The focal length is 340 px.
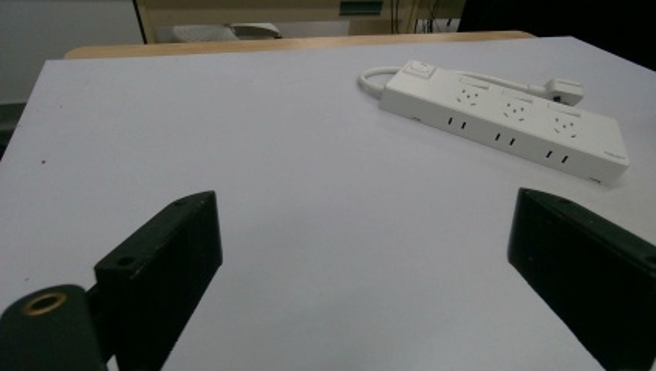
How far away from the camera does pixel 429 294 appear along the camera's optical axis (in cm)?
18.6

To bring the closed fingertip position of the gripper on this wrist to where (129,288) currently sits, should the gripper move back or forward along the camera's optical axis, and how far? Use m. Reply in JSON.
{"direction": "back", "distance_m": 0.053}

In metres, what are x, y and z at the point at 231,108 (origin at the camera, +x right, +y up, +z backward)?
(-0.088, 0.070, -0.310)

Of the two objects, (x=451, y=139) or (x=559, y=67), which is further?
(x=559, y=67)

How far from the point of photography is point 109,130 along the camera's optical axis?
267mm

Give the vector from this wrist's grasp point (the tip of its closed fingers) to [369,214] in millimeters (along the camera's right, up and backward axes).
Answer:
(18, -13, -115)

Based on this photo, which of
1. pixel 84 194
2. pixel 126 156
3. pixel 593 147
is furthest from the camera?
pixel 593 147

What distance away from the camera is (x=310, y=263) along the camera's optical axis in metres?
0.193

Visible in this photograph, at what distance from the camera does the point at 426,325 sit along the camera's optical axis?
17.2 cm

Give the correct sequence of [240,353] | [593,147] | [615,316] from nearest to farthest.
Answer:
1. [615,316]
2. [240,353]
3. [593,147]

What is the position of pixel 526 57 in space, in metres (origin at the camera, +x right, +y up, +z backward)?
(0.302, 0.192, -0.502)

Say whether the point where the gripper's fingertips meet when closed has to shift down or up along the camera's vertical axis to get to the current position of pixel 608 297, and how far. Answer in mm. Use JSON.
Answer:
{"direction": "down", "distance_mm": 16}

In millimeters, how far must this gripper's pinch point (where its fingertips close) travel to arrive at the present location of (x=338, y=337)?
85

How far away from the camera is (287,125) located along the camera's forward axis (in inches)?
11.71

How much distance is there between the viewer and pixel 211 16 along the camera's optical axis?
1.328 meters

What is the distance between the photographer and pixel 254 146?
0.271 metres

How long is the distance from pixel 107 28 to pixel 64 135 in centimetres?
121.9

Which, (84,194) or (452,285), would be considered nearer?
(452,285)

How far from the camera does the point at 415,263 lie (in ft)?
0.659

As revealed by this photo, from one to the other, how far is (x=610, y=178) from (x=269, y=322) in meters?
0.293

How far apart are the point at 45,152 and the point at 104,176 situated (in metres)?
0.056

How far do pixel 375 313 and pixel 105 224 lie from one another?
0.164 meters

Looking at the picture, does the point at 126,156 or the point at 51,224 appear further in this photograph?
the point at 126,156

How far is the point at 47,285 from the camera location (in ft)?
0.545

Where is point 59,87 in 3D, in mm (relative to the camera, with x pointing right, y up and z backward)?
(-249, 91, -309)

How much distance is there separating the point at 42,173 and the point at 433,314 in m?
0.264

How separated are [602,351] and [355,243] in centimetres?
14.3
